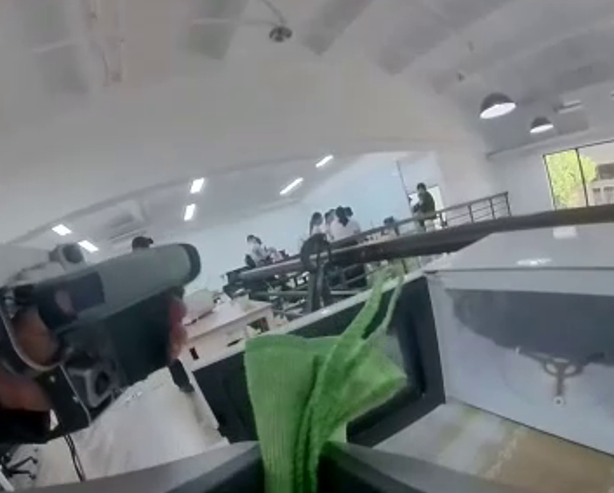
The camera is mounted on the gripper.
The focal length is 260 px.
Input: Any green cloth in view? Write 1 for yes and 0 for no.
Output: 1
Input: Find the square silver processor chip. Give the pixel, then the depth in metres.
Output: I can't tell, because I don't see any square silver processor chip.
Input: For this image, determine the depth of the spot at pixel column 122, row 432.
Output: 1.783 m
